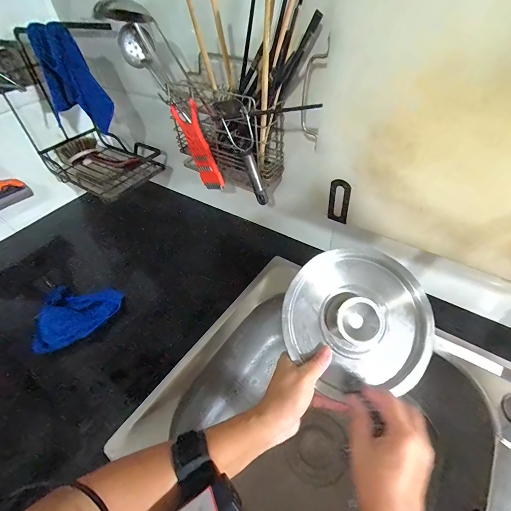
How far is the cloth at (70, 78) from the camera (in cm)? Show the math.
Opposite edges: (36, 23), (105, 134)
Physical size ≈ 26.6 cm
Apparent size = √((105 − 36)² + (134 − 23)²) = 131 px
Focal length ≈ 290 px
Depth = focal length × physical size / apparent size = 290 × 26.6 / 131 = 58.9 cm
